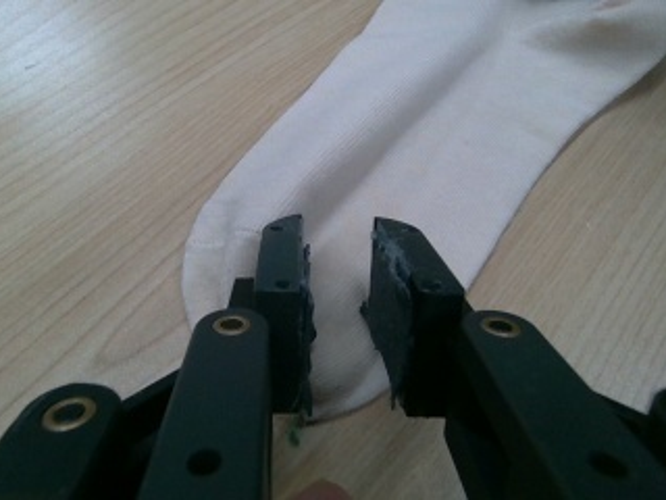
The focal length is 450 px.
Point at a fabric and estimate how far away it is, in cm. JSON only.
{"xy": [421, 138], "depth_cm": 12.7}
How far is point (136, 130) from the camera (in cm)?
13.4
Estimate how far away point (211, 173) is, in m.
0.13
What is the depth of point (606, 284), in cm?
11.8
